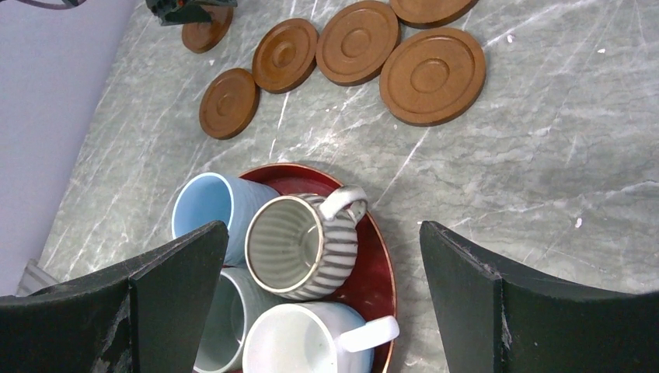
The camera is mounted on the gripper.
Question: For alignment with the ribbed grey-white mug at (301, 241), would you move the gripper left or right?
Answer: It's left for the ribbed grey-white mug at (301, 241).

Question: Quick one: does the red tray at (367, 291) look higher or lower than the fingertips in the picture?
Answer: In the picture, the red tray at (367, 291) appears lower than the fingertips.

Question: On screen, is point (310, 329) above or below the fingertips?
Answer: Point (310, 329) appears below the fingertips in the shot.

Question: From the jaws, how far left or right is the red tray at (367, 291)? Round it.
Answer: Probably 4 cm to the right.

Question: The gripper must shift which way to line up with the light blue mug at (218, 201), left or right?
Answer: Confirmed: left.

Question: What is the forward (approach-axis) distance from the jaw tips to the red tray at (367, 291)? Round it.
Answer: Approximately 5 cm.

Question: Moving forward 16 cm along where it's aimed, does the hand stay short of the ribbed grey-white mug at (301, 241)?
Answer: Nope.

